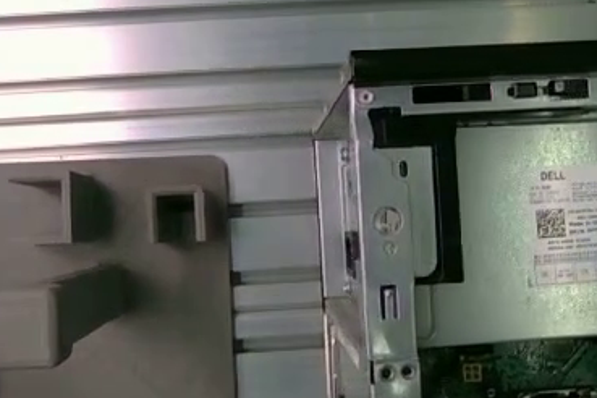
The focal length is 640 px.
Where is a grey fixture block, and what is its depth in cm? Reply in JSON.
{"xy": [33, 326], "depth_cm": 23.1}
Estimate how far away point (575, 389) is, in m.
0.36
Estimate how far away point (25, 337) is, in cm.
23.1
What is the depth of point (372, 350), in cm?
20.8
